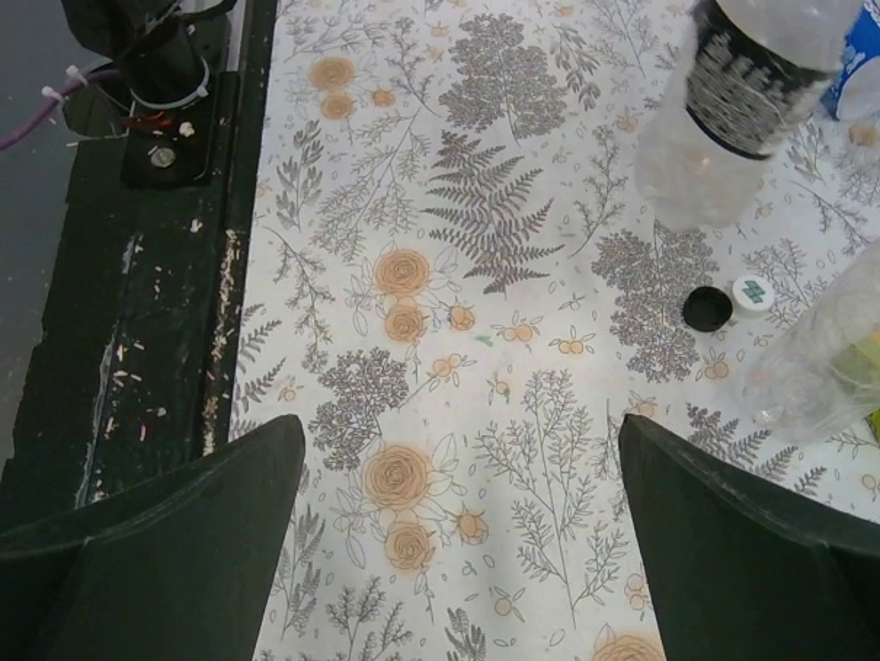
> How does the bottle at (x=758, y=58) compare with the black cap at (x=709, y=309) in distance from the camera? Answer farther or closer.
closer
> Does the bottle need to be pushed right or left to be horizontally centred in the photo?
left
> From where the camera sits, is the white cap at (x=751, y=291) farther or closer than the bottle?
farther
